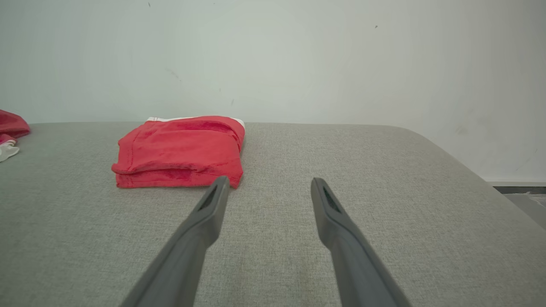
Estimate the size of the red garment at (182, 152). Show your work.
True span ≈ 14.5 cm
Endpoints: (119, 152), (239, 152)
Apparent span = 239 - 119 = 120 px
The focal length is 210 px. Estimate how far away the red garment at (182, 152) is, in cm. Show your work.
Depth = focal length × true span / apparent span = 210 × 14.5 / 120 = 25.4 cm
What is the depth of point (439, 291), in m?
0.17
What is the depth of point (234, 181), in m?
0.24
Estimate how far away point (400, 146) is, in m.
0.36
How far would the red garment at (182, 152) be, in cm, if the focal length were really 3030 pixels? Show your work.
Depth = focal length × true span / apparent span = 3030 × 14.5 / 120 = 366.1 cm
